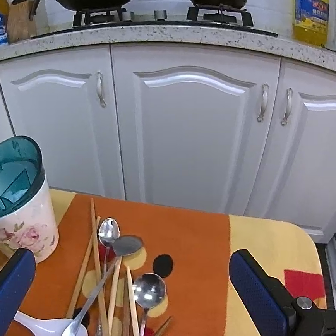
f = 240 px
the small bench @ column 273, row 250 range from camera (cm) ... 32
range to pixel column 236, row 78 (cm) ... 57
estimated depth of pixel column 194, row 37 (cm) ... 50
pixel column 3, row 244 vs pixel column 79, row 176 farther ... pixel column 79, row 176
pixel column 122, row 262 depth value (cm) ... 29
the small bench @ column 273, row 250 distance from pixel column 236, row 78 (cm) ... 43
